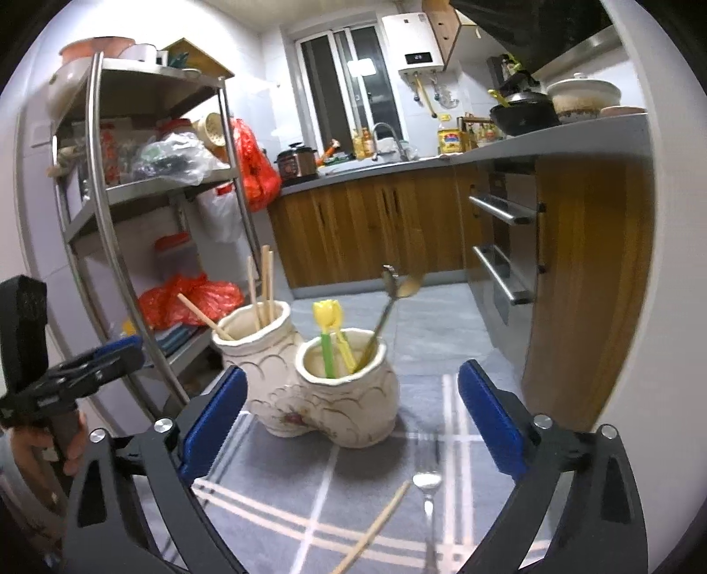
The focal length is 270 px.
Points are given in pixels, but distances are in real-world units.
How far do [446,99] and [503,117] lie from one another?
1135 millimetres

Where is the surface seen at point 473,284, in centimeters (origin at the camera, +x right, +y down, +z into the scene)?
(65.6, -4.1, 139.6)

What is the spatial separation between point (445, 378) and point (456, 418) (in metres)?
0.062

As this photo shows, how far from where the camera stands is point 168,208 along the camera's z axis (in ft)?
2.928

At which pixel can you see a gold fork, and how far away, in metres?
(389, 309), 0.233 metres

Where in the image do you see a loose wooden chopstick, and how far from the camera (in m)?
(375, 525), 0.156 m

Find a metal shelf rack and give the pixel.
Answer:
(106,221)

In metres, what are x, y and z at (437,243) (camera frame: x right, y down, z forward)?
(0.503, -0.291, 1.576)

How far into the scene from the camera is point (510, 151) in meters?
0.472

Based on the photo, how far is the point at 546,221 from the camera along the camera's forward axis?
1.398 feet

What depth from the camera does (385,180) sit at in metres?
1.474

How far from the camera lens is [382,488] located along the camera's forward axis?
0.625 feet

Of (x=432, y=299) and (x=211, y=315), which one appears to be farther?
(x=432, y=299)

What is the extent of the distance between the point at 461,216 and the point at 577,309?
1.246 metres

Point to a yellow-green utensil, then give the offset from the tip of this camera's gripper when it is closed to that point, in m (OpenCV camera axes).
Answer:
(329, 335), offset (-0.025, 0.005, 0.130)

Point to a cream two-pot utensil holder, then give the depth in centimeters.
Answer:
(327, 397), 20.8 centimeters

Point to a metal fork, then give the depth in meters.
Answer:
(426,499), 0.171 meters

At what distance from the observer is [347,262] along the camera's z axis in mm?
1740

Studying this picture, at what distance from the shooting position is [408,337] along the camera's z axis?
4.146ft

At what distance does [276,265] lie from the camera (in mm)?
1780

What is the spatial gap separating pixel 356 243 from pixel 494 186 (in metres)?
1.032

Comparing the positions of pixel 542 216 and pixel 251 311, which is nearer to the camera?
pixel 251 311

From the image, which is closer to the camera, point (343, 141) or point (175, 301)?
point (175, 301)
